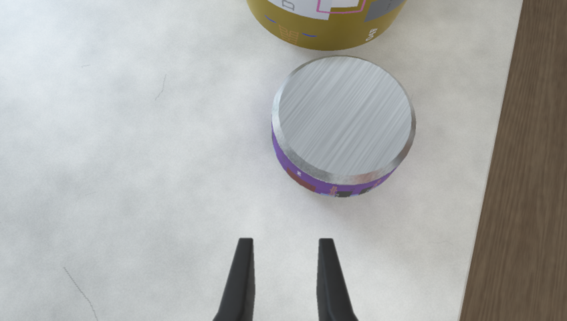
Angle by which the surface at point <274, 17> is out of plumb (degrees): 6 degrees
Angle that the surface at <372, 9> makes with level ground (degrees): 87 degrees
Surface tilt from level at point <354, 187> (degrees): 89 degrees
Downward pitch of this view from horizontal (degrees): 69 degrees
